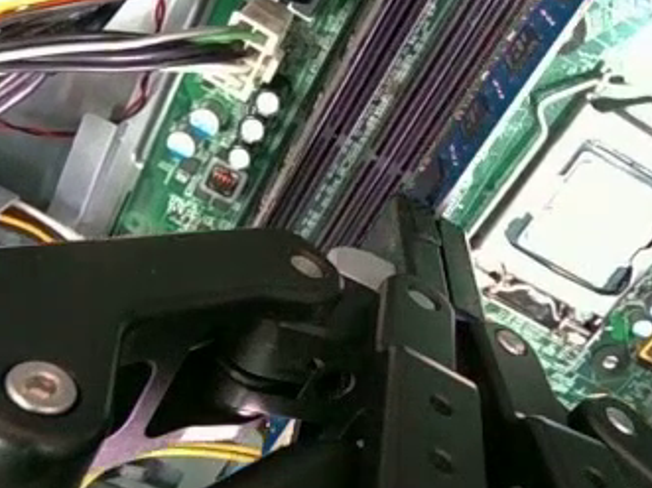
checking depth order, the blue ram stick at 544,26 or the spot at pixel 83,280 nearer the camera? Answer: the spot at pixel 83,280
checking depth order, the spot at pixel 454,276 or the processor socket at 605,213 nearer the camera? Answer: the spot at pixel 454,276
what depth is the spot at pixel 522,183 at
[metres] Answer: about 0.219m
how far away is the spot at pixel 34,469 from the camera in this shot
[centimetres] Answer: about 7.0cm
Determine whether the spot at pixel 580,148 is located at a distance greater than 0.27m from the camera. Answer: no
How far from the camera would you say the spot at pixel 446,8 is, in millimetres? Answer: about 199mm
